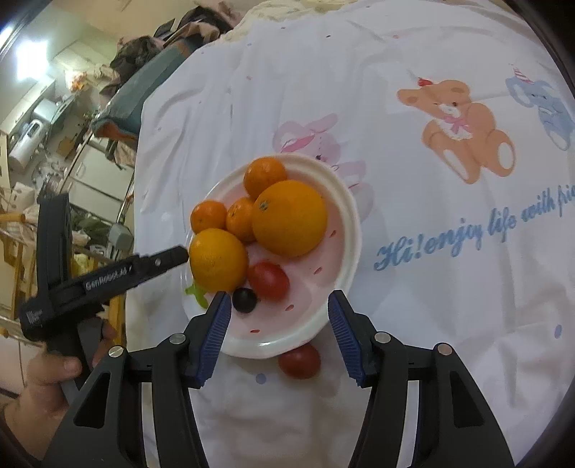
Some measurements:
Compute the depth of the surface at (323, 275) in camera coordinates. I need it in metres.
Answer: Looks like 0.176 m.
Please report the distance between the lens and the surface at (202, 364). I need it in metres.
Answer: Its depth is about 0.069 m.
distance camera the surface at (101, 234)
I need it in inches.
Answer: 67.1 in or so.
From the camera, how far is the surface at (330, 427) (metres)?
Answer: Its depth is about 0.121 m.
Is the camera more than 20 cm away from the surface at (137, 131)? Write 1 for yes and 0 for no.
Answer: 1
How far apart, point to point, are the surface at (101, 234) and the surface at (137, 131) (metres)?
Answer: 1.996 m or so.
